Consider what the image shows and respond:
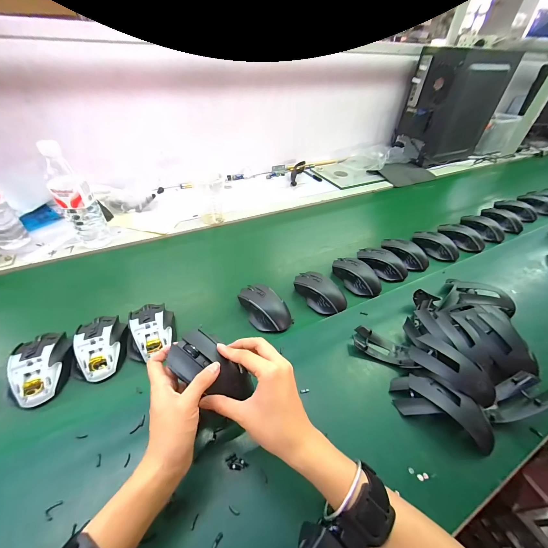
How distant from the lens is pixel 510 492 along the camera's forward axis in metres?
0.361

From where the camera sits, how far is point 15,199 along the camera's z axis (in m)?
0.677

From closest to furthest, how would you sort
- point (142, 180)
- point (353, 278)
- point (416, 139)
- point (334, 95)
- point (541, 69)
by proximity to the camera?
1. point (353, 278)
2. point (142, 180)
3. point (334, 95)
4. point (416, 139)
5. point (541, 69)

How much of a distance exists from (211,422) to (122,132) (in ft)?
2.614

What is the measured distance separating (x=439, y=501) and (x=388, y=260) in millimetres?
418

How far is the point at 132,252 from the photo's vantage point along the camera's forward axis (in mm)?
792

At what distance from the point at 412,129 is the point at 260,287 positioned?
1.039 m

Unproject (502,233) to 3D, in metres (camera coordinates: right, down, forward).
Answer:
(0.642, -0.112, 0.714)

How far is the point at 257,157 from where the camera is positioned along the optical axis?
0.943m

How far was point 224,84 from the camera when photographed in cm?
77.2

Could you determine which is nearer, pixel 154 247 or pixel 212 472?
pixel 212 472

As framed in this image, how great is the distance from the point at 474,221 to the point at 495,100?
73.0 cm

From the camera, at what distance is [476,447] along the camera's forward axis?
322 millimetres

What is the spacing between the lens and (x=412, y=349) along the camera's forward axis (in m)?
0.402

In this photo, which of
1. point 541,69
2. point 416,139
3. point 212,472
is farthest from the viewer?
point 541,69

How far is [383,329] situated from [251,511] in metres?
0.338

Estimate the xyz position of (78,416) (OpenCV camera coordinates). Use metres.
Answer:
(-0.264, 0.192, 0.348)

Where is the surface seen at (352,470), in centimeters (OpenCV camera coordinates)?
(7.9, 19.6, 25.6)

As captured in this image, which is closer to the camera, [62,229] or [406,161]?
[62,229]

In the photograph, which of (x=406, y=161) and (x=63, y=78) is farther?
(x=406, y=161)

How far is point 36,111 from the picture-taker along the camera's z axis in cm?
62.5

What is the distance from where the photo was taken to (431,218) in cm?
76.5

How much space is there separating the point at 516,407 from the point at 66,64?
3.573ft
